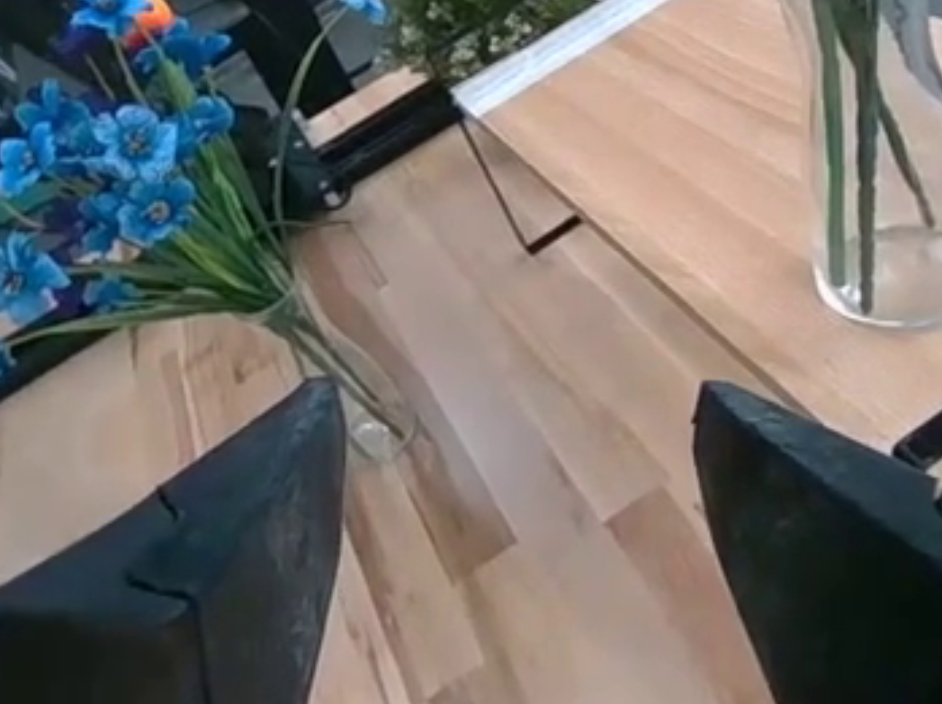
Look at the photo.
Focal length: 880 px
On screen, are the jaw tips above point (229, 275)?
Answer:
no
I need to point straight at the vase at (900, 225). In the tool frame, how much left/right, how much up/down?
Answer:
right 137 mm, down 33 mm
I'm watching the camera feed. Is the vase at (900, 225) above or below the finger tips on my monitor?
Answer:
above
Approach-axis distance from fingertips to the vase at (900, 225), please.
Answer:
176 mm
